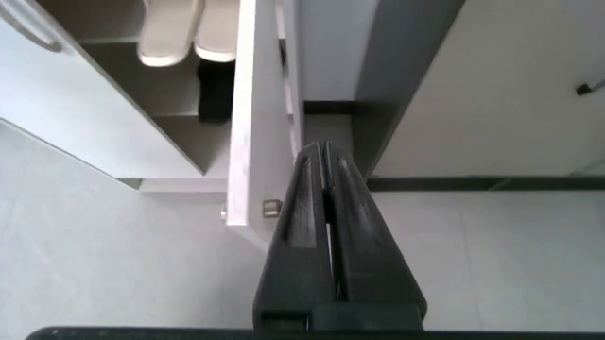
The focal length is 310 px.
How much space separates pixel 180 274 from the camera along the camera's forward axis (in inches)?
38.53

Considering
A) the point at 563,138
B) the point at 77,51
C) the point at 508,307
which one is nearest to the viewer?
the point at 77,51

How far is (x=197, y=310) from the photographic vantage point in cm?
94.7

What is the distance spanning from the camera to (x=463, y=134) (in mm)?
632

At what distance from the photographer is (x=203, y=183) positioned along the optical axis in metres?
1.032

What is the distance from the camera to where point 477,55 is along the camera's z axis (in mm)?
420

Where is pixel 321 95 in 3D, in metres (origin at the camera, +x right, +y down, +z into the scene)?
(0.072, -0.243, 1.044)

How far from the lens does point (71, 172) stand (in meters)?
1.090

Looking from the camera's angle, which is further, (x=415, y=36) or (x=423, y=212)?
(x=423, y=212)

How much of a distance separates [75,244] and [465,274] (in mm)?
1251

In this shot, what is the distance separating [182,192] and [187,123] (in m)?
0.239

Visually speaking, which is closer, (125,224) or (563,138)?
(563,138)

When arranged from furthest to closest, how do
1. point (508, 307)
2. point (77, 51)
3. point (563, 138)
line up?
point (508, 307) > point (563, 138) > point (77, 51)

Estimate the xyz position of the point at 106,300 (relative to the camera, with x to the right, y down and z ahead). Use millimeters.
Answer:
(-603, 413, 961)

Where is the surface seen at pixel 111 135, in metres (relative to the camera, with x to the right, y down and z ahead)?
(-0.397, -0.069, 0.651)

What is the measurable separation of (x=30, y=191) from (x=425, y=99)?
1.288 metres

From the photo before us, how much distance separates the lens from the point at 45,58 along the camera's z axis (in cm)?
42.6

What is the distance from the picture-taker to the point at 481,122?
58.6 centimetres

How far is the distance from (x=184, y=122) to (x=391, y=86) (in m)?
0.636

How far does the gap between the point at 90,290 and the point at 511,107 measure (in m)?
1.220

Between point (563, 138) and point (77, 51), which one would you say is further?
point (563, 138)

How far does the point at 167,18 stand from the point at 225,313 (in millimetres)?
819

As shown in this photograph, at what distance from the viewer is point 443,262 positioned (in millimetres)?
963
